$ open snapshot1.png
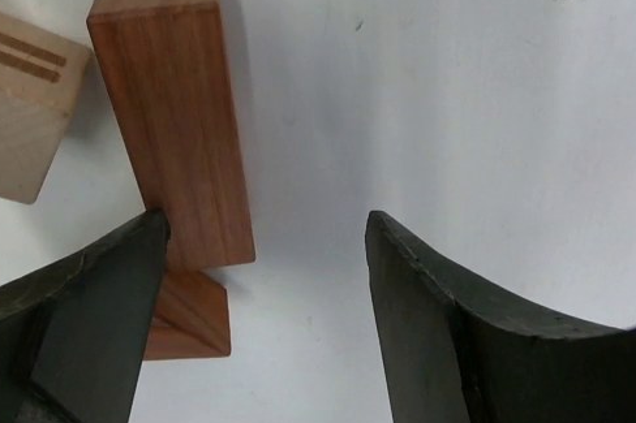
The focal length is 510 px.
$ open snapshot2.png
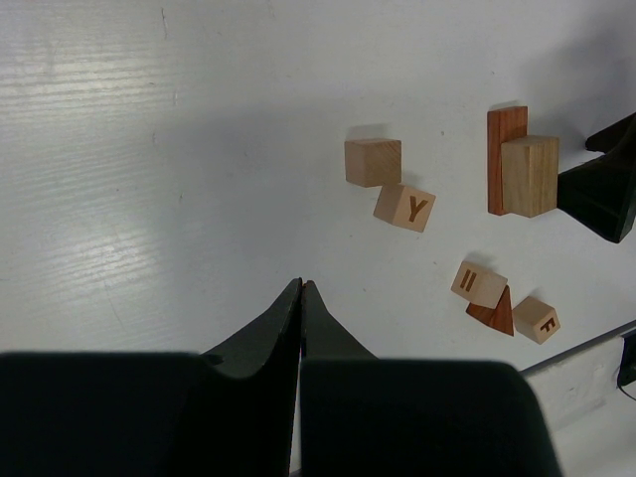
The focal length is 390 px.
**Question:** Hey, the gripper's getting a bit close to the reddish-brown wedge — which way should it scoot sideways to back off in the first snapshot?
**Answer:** right

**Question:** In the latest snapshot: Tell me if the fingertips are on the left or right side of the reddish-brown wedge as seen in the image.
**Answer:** left

